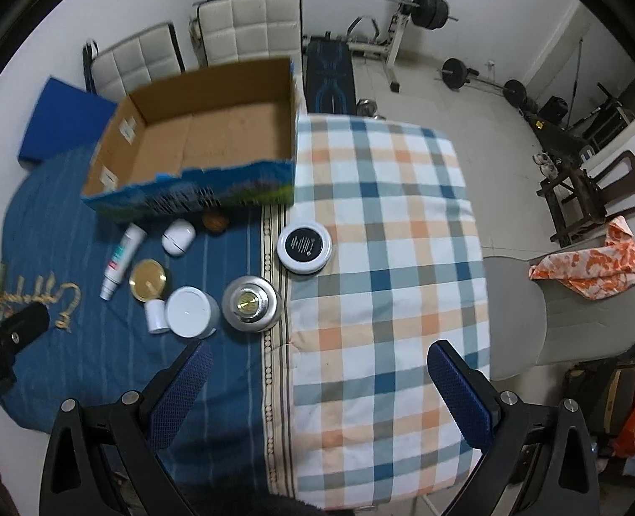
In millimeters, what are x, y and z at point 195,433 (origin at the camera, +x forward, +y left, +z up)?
(266, 170, -240)

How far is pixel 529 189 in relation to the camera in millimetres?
1332

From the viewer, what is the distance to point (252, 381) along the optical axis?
0.299 m

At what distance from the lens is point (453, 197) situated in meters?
0.397

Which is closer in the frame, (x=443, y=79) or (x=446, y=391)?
(x=446, y=391)

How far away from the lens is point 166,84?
0.355m

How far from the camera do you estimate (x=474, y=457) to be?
0.879 ft

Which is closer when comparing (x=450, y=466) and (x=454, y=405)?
(x=454, y=405)

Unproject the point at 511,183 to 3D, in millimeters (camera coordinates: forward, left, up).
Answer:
(1326, -1296, 513)

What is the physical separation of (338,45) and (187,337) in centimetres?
191.8

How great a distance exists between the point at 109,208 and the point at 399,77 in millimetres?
2047

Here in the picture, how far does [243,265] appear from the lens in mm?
346

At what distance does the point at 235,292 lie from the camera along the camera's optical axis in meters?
0.297

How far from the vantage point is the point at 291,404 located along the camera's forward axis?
0.958 ft

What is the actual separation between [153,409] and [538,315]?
0.983 m

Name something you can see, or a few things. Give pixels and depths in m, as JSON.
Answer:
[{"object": "white jar", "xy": [189, 312], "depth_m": 0.296}, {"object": "silver jar", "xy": [249, 304], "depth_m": 0.297}, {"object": "gold lid", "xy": [147, 279], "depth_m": 0.312}, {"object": "white case", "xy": [177, 237], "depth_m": 0.340}, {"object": "small white cap", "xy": [155, 316], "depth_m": 0.297}, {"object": "black-topped tin", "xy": [304, 248], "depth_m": 0.337}]

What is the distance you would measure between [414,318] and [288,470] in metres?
0.277

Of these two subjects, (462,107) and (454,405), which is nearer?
(454,405)
